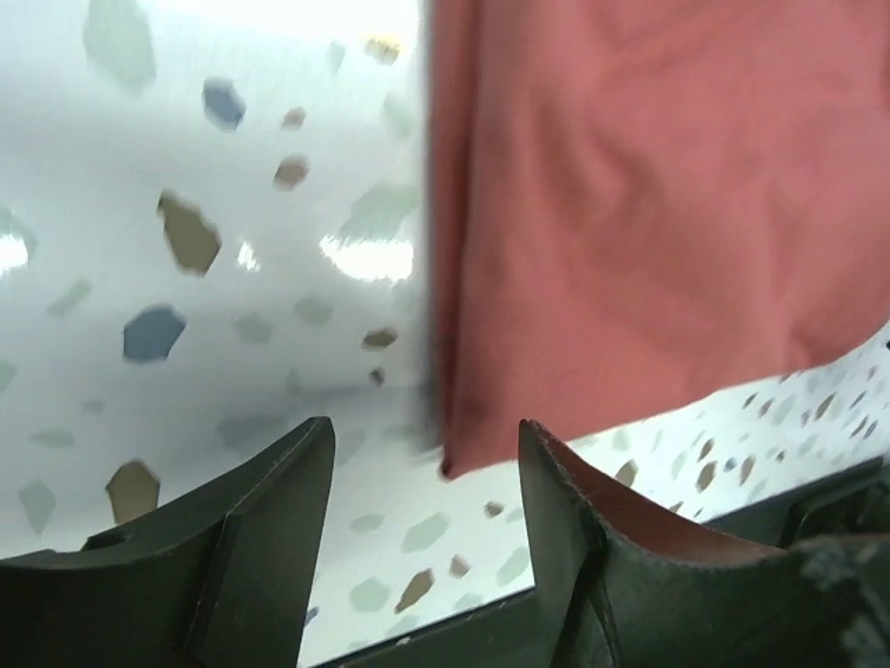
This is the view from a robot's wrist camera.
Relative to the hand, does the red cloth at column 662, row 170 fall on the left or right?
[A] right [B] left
A
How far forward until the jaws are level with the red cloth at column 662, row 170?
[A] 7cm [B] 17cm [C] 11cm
A
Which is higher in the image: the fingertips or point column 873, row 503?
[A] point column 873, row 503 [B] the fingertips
B
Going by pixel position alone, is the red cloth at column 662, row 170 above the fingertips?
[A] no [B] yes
B
